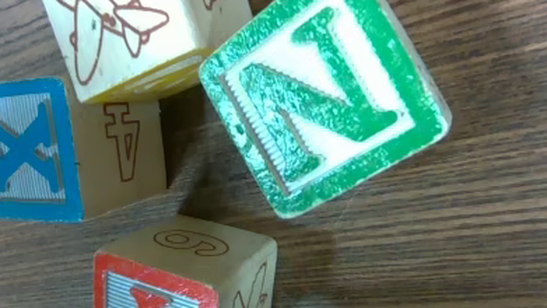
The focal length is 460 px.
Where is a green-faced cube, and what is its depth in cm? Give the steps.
Pixel: (330, 107)
Opposite edges: (231, 136), (406, 36)
Apparent size = √((406 − 231)² + (136 − 36)²) = 202 px
True size ≈ 3.0 cm
Depth = focal length × true size / apparent size = 460 × 3.0 / 202 = 6.8 cm
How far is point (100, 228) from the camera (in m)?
0.13
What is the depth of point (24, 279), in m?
0.15
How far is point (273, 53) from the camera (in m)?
0.07
